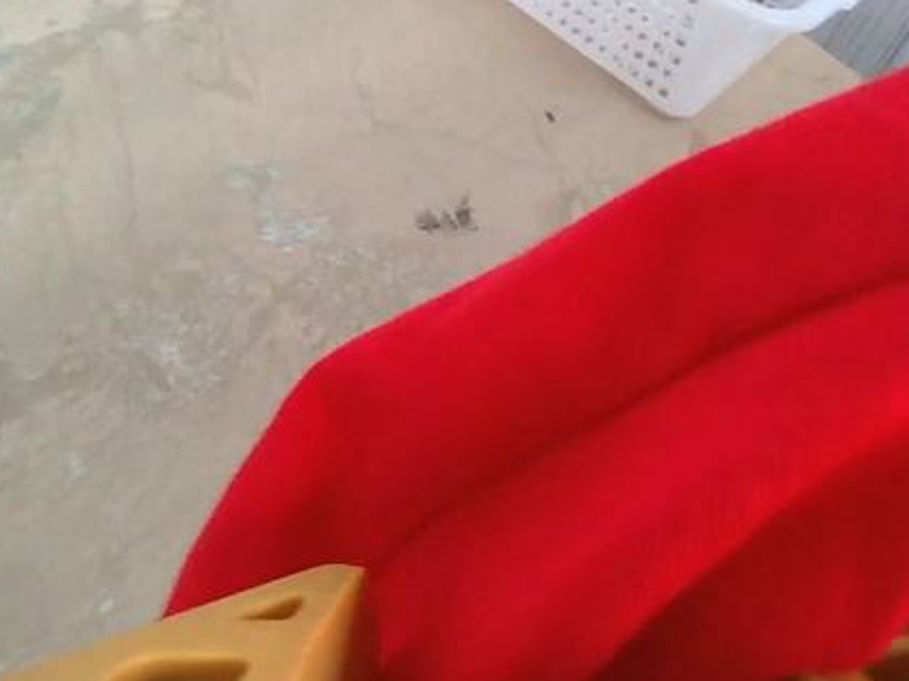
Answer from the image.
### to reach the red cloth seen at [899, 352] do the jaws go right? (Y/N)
Y

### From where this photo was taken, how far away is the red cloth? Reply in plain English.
Around 2.6 inches.

